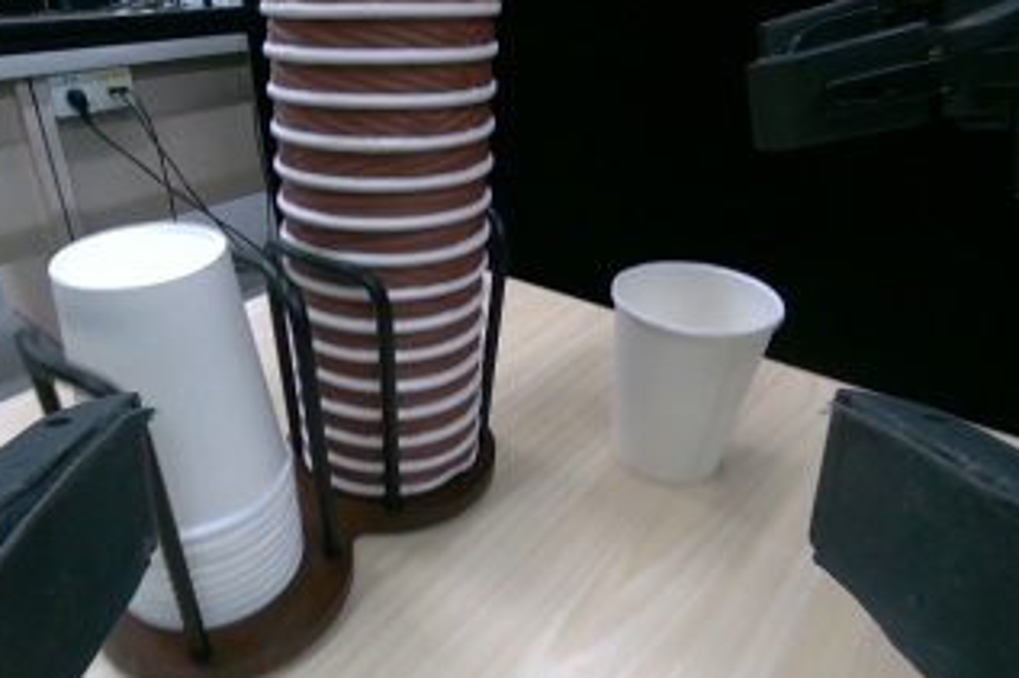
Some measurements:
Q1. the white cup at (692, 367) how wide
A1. About 6.1 centimetres.

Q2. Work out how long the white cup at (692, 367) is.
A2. About 10.5 centimetres.

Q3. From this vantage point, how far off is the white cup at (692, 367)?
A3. About 29.9 centimetres.

